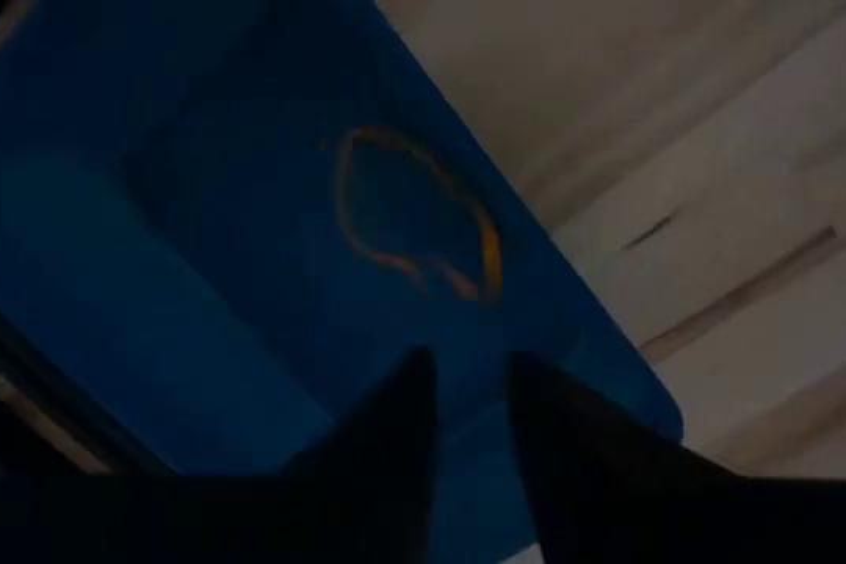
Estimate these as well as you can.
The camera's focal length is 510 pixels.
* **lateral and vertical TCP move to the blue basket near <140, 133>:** Left: 11.5 centimeters, up: 4.5 centimeters
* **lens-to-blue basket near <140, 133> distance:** 18.1 centimeters
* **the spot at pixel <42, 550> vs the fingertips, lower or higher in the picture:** Lower
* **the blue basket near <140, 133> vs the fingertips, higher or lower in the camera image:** Higher
